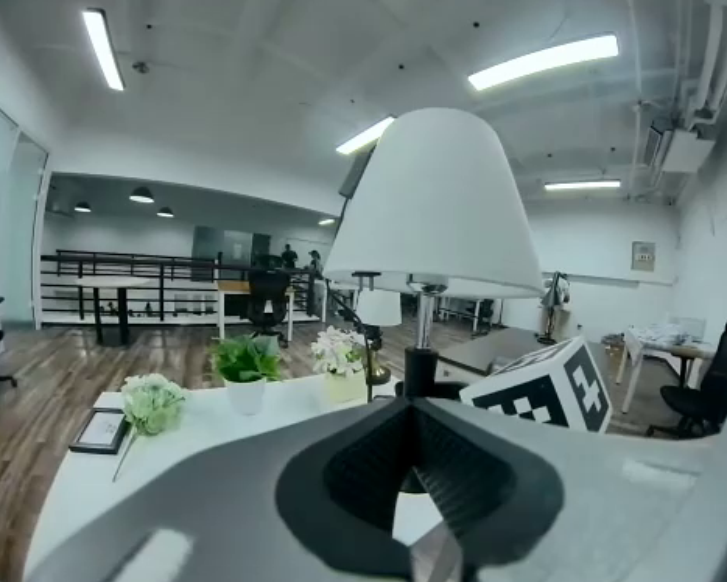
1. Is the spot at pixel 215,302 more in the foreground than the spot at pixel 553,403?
No
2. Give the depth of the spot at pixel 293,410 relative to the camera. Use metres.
Around 0.57 m
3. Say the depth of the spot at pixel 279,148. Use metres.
Around 3.57 m
